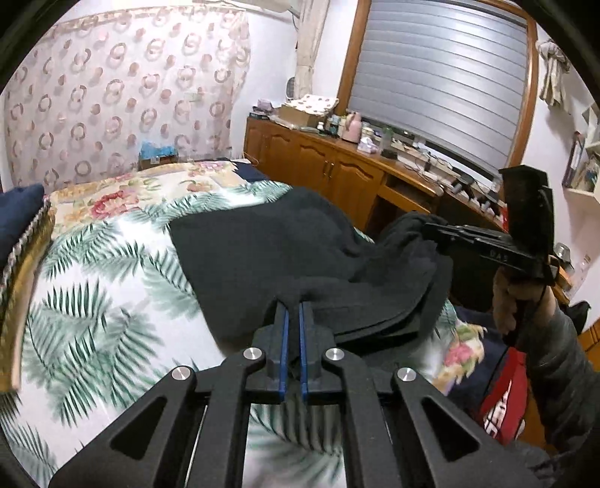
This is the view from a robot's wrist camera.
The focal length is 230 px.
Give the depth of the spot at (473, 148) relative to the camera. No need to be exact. 101 centimetres
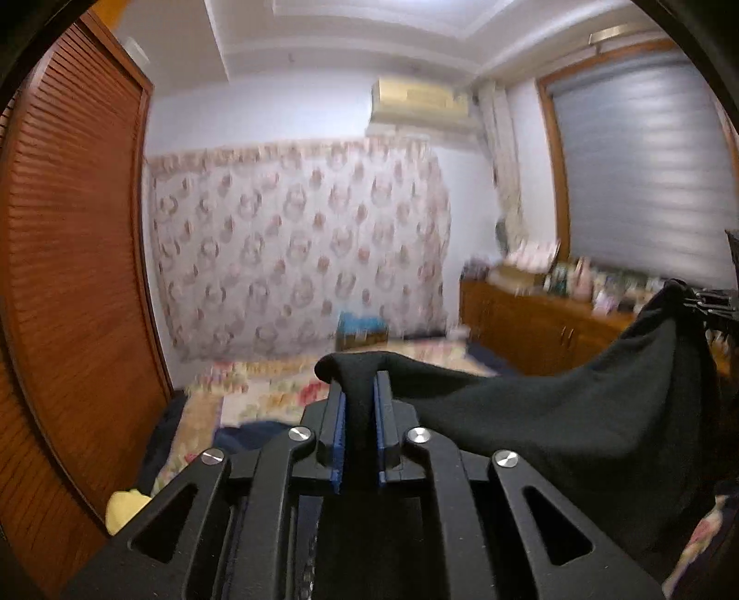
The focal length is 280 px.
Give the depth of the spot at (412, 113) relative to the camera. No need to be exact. 162 centimetres
